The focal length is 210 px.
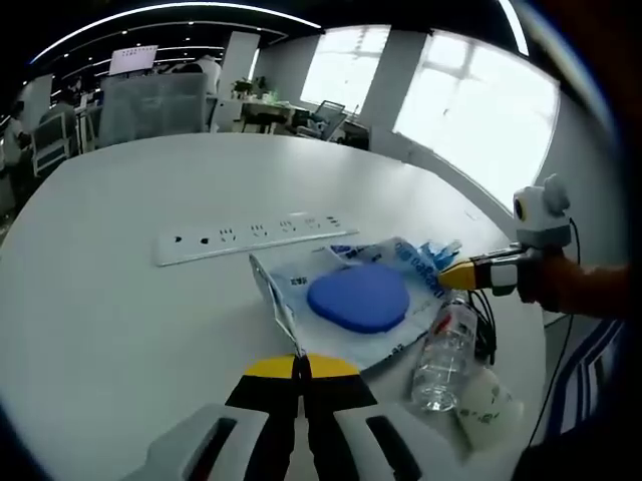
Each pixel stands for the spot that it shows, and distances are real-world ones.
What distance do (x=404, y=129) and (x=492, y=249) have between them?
7.529 ft

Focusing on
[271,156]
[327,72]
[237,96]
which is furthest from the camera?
[327,72]

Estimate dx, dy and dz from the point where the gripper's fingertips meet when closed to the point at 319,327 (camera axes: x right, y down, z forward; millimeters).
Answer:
(8, 0, 17)

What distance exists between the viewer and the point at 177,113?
581 mm

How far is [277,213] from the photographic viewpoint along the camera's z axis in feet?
1.009

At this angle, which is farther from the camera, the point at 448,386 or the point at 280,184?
the point at 280,184

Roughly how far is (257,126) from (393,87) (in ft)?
6.317

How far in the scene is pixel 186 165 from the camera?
372 millimetres

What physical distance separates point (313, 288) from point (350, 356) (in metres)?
0.058

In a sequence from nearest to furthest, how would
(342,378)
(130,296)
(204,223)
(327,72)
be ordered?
1. (342,378)
2. (130,296)
3. (204,223)
4. (327,72)

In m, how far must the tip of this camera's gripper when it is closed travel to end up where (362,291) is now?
0.059

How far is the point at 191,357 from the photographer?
0.141 metres

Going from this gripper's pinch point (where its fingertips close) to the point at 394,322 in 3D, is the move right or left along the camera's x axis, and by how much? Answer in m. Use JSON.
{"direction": "right", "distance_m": 0.066}

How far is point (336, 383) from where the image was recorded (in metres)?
0.077

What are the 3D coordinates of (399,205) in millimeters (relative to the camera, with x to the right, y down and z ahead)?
(198, -108, 440)

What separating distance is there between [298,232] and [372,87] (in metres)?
3.104

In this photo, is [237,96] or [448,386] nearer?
[448,386]

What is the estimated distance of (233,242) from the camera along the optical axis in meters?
0.247

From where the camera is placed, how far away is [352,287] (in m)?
0.160

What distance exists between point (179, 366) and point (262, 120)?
9.630ft

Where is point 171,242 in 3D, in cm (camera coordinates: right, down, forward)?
(-17.2, -1.5, 22.2)

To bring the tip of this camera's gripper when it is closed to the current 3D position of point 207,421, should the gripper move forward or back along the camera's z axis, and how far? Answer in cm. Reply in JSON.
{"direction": "back", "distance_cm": 7.9}

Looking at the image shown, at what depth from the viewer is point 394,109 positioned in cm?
207.2

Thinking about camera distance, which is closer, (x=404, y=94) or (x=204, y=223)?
(x=204, y=223)

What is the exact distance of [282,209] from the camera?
12.47 inches

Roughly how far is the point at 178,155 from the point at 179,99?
446mm

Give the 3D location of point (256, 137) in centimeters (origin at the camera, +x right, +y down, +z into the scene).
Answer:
(-17.5, -37.3, 59.5)
